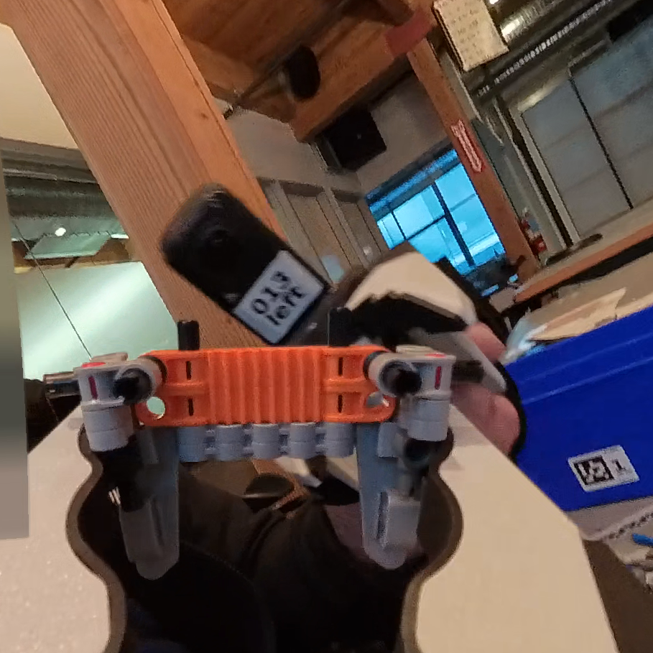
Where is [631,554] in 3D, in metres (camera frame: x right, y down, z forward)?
(0.191, 0.148, 0.365)

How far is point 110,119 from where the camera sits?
0.930 metres

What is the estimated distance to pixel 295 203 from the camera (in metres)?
5.311

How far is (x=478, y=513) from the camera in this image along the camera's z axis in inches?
3.64

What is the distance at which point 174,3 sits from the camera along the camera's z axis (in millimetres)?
4239

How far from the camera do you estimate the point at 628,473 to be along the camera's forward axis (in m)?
0.443

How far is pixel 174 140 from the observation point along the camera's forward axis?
898 millimetres

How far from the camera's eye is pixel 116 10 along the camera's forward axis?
90.5 cm

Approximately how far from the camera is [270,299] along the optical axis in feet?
0.996

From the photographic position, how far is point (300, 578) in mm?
377
